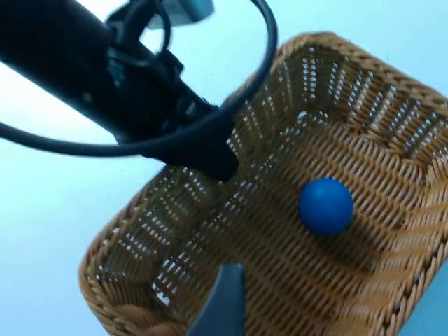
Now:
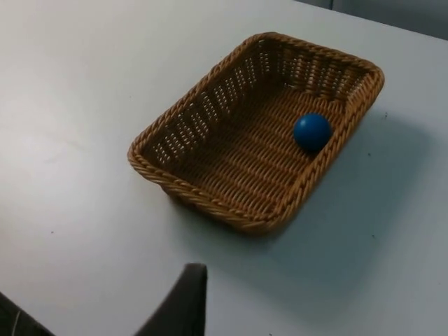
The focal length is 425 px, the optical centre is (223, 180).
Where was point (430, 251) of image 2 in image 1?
out of view
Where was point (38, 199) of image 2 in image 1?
[24, 300]
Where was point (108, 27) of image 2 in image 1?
out of view
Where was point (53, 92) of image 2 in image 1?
[53, 102]
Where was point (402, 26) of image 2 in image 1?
out of view
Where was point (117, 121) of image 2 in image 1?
[136, 170]
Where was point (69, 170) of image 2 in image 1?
[66, 254]
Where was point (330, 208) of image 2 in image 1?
out of view
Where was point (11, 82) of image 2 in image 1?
out of view
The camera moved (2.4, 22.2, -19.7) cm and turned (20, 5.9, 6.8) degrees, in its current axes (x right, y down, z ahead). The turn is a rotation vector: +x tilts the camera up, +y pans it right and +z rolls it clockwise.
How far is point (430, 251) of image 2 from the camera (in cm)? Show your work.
Match in image 1: out of view, so can't triangulate
Depth ~ 43.6 cm
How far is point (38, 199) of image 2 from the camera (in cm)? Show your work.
Match in image 1: (24, 300)
Lens distortion: small
Without the rotation = (24, 300) rotated by (-20, -5.9, -6.8) degrees = (-51, 536)
Shift in y = 536 - 199 = 337 px
Pixels from centre = 536 - 180 = 356 px
Depth = (focal length * move down - pixels from centre * move ahead) / shift = (425 * 22.2 - 356 * (-19.7)) / 337 = (9435 - (-7013.2)) / 337 = 16448.2 / 337 = 48.8 cm
